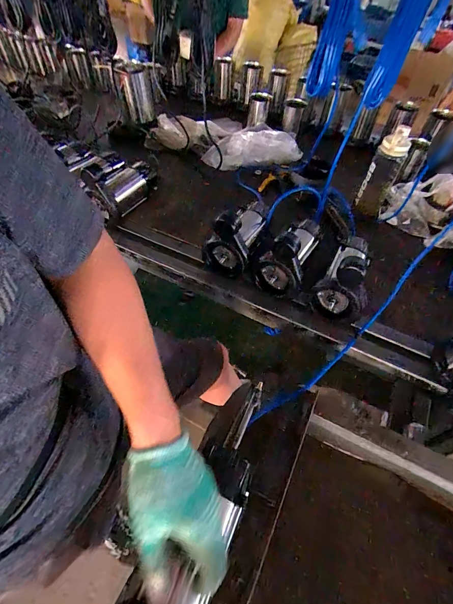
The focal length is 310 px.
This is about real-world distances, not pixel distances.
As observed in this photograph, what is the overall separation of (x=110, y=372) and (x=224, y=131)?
1110 mm

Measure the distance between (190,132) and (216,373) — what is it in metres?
0.88

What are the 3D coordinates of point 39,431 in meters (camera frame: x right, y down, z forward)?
(-0.188, 0.130, 0.314)

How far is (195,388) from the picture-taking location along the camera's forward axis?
0.78 m

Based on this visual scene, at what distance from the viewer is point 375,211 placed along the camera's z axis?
0.98 meters

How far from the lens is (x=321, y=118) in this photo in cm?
120.1

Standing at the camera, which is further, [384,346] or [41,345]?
[384,346]

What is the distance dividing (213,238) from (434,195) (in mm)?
739

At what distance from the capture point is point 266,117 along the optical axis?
3.941 feet

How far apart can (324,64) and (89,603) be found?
64.31 inches

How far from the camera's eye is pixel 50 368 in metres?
0.32

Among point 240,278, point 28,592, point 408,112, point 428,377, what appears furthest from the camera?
point 408,112

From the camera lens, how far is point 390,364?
65.6 centimetres

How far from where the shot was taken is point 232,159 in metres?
1.13

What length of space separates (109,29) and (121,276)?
922 mm

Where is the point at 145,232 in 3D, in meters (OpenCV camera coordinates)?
(-0.231, -0.196, 0.885)

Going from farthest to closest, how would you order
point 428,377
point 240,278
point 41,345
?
1. point 240,278
2. point 428,377
3. point 41,345

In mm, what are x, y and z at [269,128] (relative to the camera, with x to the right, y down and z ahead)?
(153, -615, 1105)

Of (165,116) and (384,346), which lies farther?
(165,116)

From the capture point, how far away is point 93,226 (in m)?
0.34

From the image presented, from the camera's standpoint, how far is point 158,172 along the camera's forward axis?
3.588 ft

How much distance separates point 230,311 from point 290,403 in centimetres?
28.4
